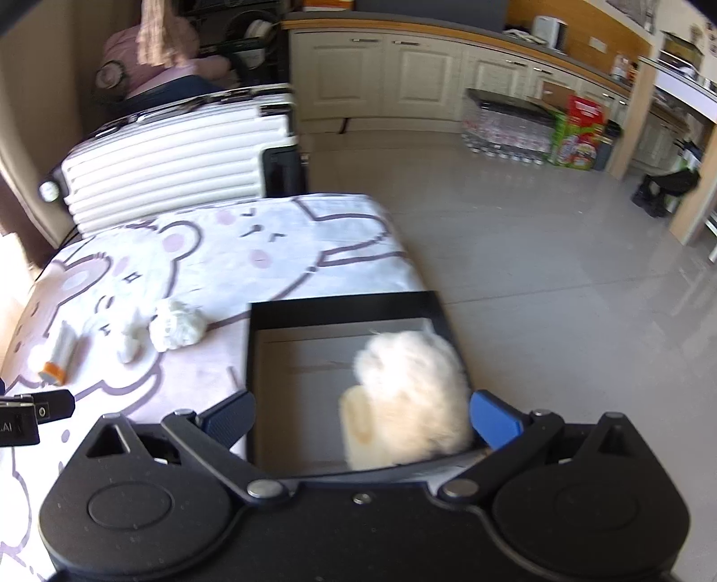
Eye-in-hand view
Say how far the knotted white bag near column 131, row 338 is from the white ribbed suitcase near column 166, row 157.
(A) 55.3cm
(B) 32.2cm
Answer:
B
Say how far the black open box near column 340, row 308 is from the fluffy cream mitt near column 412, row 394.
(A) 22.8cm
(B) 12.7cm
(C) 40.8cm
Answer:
B
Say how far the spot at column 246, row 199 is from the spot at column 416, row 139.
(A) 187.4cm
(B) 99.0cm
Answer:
B
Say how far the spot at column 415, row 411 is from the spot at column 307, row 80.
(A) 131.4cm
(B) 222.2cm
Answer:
A
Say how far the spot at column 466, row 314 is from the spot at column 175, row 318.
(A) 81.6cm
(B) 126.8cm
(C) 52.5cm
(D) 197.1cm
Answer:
C
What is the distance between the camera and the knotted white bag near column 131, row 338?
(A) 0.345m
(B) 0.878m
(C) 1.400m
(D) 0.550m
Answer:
A
